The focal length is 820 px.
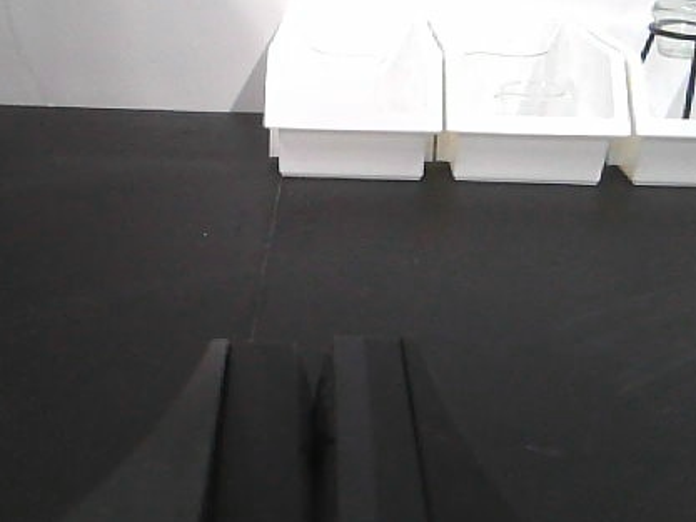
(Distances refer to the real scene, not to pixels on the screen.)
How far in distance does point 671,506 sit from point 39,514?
0.907 feet

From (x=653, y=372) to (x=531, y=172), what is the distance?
0.29 metres

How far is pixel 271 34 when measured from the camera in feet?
2.89

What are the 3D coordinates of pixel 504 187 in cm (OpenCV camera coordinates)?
(13.8, -6.5, 73.3)

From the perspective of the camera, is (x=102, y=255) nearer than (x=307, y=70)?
Yes

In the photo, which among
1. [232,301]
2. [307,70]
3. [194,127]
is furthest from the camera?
[194,127]

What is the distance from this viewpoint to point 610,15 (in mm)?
878

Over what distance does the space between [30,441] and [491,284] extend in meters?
0.31

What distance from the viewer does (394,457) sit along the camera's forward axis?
92mm

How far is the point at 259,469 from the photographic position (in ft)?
0.30

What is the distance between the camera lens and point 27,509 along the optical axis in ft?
1.20

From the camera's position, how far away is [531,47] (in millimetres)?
821

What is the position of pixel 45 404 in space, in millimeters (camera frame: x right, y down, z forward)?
(-156, 74, 432)

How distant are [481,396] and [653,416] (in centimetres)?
8.7

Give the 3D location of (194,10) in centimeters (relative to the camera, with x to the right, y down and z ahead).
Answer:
(-16.5, -26.9, 86.7)

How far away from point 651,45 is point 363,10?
0.952ft

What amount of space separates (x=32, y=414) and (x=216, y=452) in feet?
1.20

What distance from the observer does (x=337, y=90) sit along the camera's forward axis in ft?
2.77

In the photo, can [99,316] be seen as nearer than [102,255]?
Yes

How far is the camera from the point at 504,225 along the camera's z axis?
65.6 centimetres

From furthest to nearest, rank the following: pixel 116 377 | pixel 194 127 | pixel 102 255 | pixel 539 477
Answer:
pixel 194 127
pixel 102 255
pixel 116 377
pixel 539 477

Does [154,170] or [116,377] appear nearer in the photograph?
[116,377]

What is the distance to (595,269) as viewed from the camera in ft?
1.96
